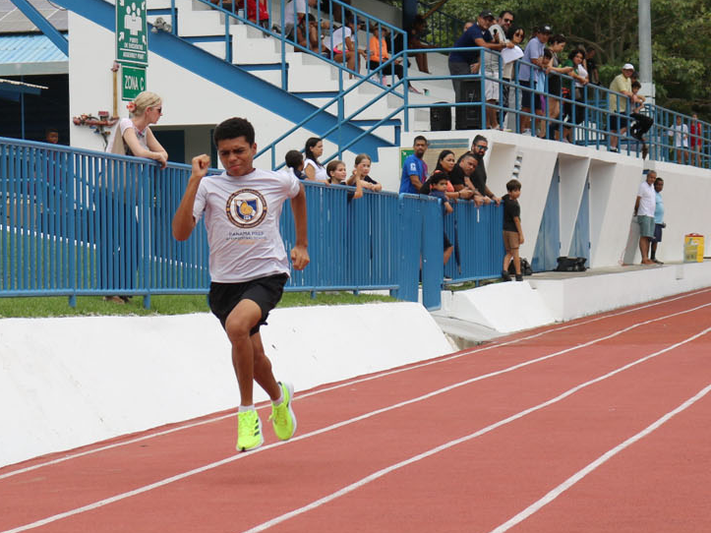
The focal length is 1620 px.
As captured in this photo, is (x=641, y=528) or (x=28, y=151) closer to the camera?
(x=641, y=528)

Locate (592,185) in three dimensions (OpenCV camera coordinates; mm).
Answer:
(4949, -1693, 33892)

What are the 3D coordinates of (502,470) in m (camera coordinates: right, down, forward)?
(0.93, 1.30, 10.30)

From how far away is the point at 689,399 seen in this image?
46.6 feet

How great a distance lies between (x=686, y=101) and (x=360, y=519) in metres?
48.1

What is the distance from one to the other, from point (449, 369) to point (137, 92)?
5.63 m

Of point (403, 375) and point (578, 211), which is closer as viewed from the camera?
point (403, 375)

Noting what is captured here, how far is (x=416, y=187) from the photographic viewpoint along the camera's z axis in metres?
23.0

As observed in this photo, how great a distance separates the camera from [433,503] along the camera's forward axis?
9084 millimetres

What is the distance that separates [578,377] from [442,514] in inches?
324

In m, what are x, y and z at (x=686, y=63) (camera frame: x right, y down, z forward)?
(10.61, -6.50, 52.10)

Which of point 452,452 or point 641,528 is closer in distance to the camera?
point 641,528

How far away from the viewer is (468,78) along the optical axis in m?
25.9

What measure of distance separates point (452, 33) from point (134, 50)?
1274 inches

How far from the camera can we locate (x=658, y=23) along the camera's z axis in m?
52.6

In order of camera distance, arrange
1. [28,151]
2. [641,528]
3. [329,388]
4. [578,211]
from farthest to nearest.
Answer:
[578,211] > [329,388] > [28,151] > [641,528]

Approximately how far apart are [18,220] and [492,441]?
4.19 metres

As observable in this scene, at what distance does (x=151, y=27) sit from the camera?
86.3 ft

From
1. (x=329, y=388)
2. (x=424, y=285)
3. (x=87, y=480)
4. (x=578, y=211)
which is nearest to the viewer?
(x=87, y=480)

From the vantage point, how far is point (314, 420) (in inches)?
528

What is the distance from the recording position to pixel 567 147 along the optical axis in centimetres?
3062

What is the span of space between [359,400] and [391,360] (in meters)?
3.94

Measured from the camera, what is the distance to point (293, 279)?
18086mm
